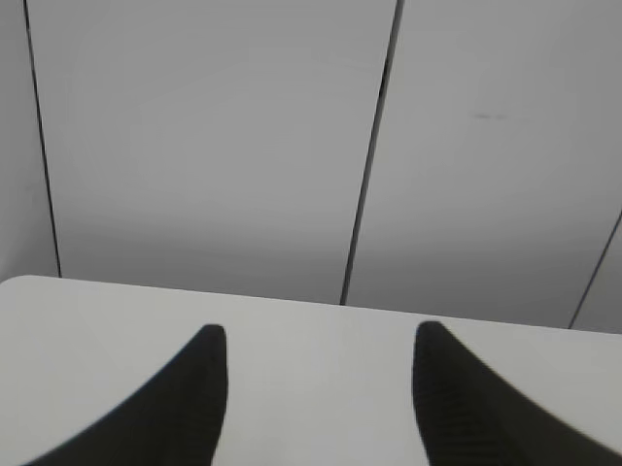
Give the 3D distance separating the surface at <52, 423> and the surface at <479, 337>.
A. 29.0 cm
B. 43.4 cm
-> B
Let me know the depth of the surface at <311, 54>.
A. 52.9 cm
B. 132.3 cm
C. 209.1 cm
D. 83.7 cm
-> A
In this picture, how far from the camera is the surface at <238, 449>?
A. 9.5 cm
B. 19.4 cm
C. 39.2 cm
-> C
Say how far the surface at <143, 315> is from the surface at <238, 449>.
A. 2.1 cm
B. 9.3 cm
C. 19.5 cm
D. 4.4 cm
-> C
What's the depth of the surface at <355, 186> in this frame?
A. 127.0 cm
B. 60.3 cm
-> B
